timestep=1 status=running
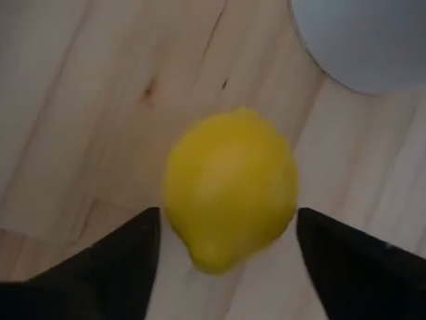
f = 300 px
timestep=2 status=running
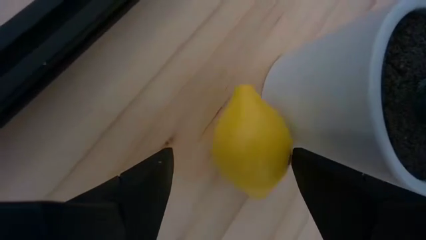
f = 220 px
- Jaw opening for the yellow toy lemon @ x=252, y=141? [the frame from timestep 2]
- Approximately 4.4 cm.
